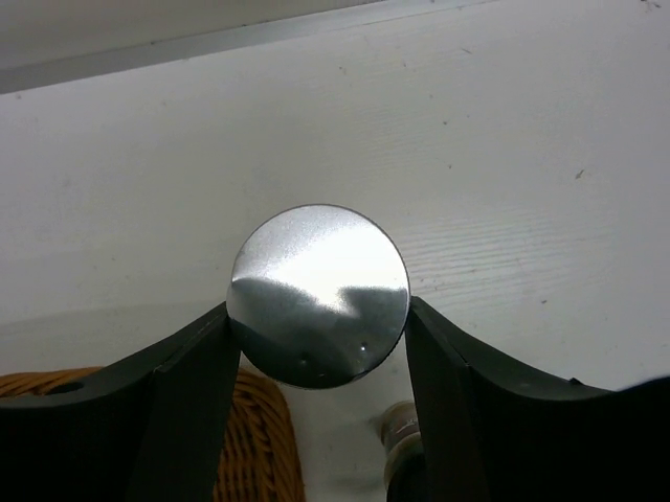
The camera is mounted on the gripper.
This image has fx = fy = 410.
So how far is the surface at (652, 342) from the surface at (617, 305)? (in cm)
3.0 cm.
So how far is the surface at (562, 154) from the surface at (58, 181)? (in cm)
36.1 cm.
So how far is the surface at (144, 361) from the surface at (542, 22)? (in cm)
33.9 cm.
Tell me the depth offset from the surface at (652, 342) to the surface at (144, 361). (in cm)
-16.8 cm.
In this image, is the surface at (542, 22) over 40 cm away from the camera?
No.
